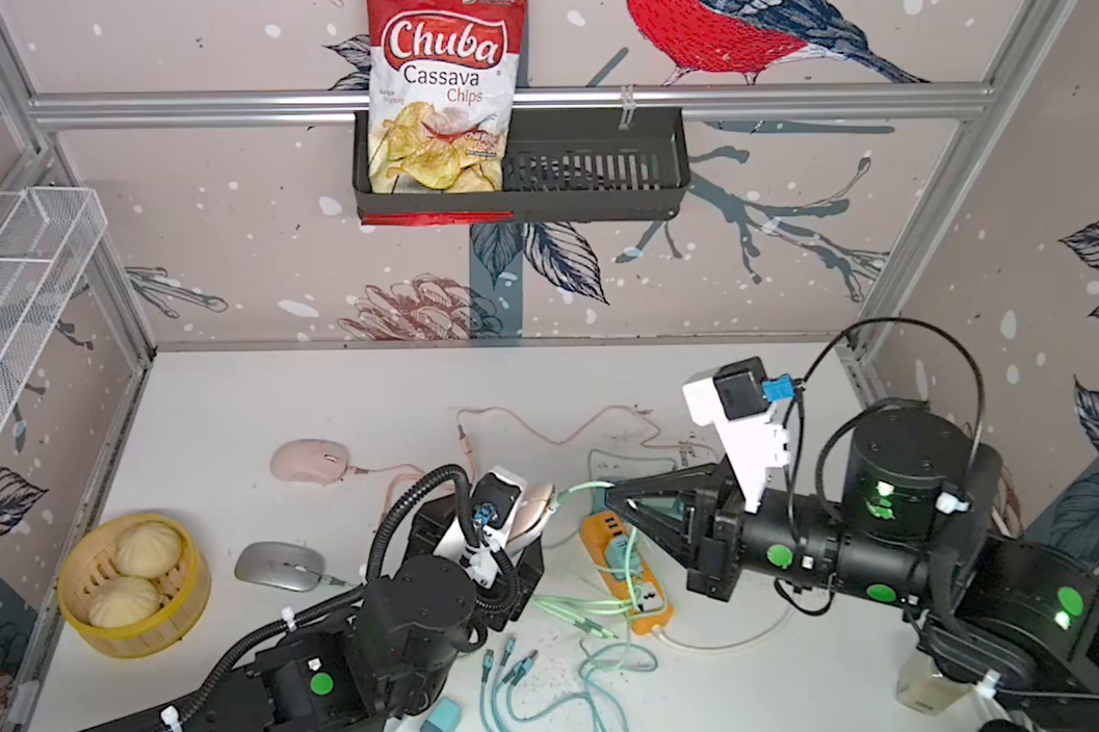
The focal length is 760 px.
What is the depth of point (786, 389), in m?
0.467
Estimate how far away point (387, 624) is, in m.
0.479
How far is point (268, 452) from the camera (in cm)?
110.1
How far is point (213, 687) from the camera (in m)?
0.496
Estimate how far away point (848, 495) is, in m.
0.438
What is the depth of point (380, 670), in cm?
50.6
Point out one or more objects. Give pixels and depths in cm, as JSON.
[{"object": "teal charging cable", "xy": [571, 726], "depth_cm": 85.1}, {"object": "right rear frame post", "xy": [897, 266], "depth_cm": 114.3}]
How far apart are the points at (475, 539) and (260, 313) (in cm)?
80.9
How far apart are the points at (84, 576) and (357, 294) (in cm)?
56.4
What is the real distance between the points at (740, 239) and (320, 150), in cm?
63.1
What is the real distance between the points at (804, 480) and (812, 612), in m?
0.583
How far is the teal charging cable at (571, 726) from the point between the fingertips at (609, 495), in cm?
41.5
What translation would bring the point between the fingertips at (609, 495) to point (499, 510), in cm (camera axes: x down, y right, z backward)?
1.1, -8.1, -0.1
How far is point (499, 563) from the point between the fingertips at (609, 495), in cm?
9.5
